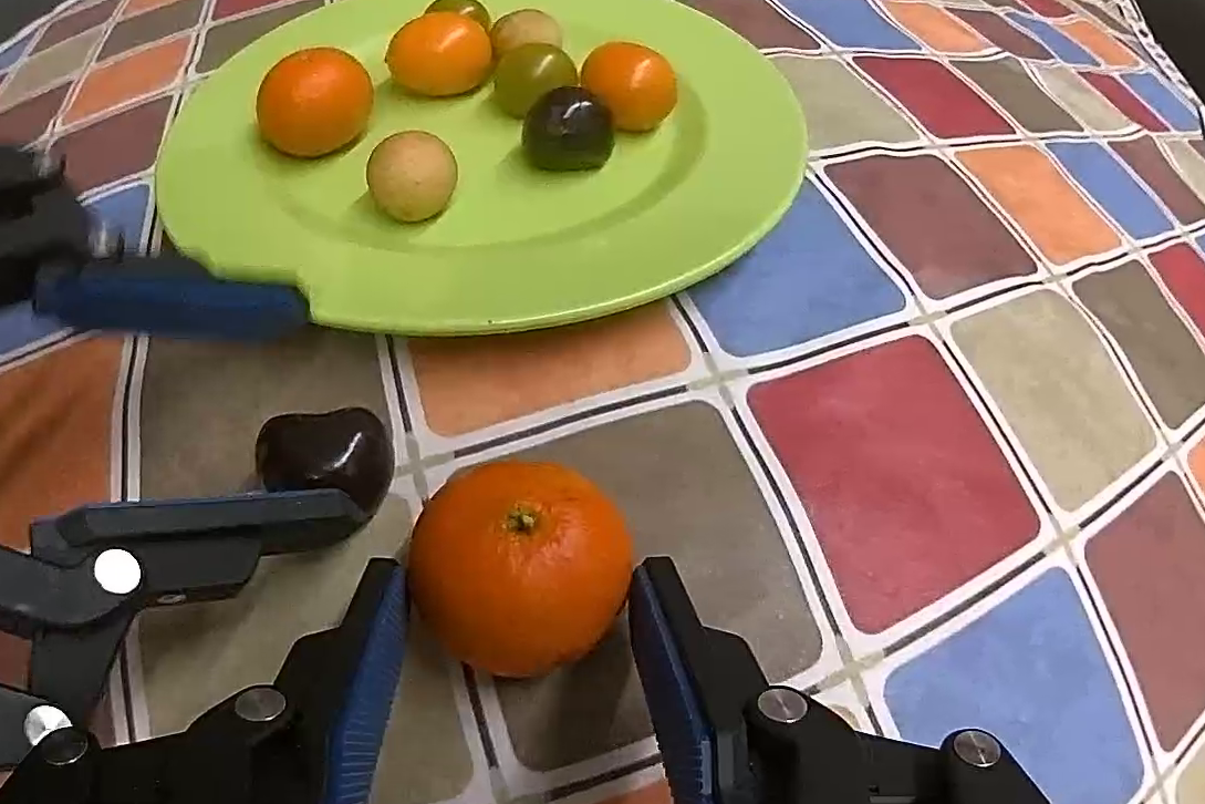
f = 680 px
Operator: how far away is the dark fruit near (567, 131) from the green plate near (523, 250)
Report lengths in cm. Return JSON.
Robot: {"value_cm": 4.3}
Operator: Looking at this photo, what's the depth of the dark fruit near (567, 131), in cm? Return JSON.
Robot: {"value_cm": 19.0}
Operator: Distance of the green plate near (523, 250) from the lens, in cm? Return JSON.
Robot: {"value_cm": 17.8}
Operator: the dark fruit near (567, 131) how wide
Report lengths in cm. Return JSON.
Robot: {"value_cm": 2.7}
